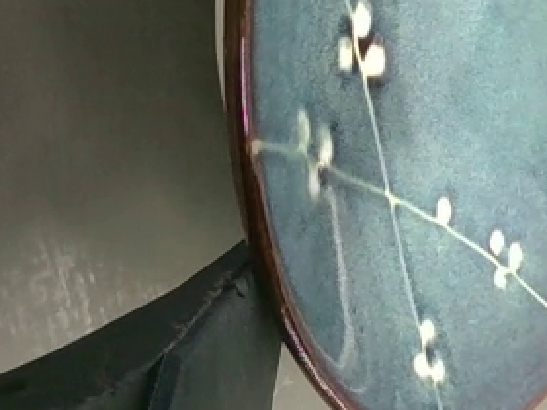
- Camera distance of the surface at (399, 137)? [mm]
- 175 mm
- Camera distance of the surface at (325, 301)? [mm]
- 154 mm
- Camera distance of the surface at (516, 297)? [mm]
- 208 mm
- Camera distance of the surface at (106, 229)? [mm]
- 170 mm
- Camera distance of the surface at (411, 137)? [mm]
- 178 mm
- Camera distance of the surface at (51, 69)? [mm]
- 154 mm
